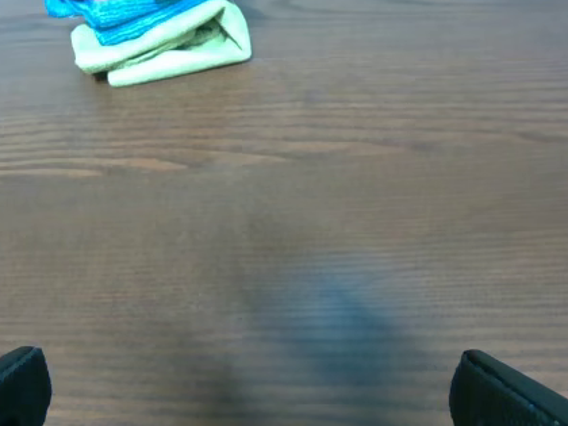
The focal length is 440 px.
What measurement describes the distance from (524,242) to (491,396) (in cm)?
21.3

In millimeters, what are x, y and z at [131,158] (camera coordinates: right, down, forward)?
(-113, -40, 319)

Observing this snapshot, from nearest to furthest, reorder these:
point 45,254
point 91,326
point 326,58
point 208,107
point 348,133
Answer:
point 91,326 → point 45,254 → point 348,133 → point 208,107 → point 326,58

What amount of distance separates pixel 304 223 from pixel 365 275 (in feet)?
0.16

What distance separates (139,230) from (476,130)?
0.828ft

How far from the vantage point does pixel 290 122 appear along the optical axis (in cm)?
34.5

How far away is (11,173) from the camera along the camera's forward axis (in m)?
0.31

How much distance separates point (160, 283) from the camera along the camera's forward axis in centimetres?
25.0

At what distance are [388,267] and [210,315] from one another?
10.5cm

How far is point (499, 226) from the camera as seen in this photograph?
278 mm

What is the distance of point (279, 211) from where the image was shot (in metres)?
0.28

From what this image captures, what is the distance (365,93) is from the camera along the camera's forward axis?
368 mm

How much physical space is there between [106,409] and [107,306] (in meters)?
0.06

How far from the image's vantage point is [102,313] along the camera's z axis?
0.24 m

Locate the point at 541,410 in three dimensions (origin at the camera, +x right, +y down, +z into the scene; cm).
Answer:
(4.0, 3.1, 7.1)

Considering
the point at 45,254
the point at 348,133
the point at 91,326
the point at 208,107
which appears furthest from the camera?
the point at 208,107

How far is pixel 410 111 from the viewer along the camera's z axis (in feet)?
1.16

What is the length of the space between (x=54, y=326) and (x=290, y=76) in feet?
0.90

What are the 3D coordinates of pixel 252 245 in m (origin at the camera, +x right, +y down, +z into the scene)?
(-0.020, 0.020, 0.268)

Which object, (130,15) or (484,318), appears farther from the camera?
(130,15)

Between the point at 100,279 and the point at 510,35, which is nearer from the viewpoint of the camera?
the point at 100,279

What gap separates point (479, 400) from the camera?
8.8 cm

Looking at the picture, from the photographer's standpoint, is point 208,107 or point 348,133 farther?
point 208,107
